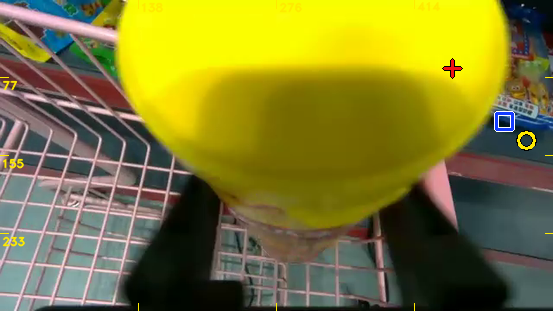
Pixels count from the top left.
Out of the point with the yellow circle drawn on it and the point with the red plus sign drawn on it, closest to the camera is the point with the red plus sign drawn on it.
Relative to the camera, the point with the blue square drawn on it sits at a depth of 41 cm.
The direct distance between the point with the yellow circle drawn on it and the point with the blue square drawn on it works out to 5 cm.
